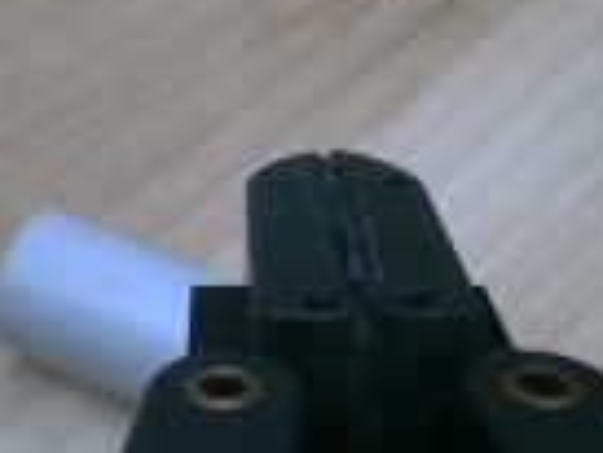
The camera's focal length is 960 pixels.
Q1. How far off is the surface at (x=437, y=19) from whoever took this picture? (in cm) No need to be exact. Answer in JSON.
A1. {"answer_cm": 21}

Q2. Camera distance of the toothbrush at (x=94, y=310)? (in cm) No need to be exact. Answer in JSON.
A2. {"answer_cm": 16}

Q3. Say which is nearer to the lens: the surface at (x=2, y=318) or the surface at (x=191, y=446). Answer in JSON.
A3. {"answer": "surface at (x=191, y=446)"}

